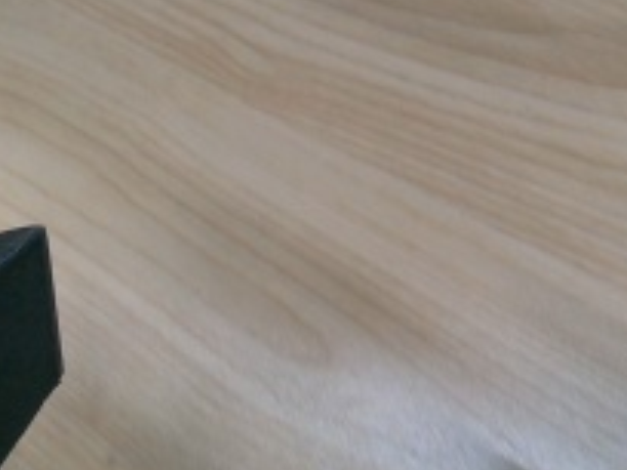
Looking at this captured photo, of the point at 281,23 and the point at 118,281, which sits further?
the point at 281,23

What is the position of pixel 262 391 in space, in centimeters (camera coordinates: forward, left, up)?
(16.8, 1.3, -3.9)

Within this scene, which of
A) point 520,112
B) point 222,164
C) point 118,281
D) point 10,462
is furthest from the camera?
point 520,112

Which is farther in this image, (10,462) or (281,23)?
(281,23)

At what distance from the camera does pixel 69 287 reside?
17.9 centimetres

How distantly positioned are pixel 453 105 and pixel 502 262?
0.219 ft

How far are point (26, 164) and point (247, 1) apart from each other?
11.0cm

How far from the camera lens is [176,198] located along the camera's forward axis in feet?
0.656

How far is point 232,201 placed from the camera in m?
0.201

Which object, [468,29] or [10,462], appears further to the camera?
[468,29]

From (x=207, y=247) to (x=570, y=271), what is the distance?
10.7 centimetres

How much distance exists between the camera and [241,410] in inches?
6.47

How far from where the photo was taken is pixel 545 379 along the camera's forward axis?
17.7 centimetres

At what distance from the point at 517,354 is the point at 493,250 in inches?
1.34

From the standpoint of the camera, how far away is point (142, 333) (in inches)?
6.83

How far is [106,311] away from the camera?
0.176 m

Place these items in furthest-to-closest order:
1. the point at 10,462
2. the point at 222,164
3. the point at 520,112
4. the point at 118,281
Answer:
the point at 520,112
the point at 222,164
the point at 118,281
the point at 10,462

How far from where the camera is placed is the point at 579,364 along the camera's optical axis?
0.594ft

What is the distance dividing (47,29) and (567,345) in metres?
0.204

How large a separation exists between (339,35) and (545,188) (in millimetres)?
97

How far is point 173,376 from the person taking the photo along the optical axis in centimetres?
16.7

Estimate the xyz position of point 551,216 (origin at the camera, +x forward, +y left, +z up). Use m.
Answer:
(0.211, -0.075, 0.006)

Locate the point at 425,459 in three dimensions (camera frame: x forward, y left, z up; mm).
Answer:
(162, -27, -53)
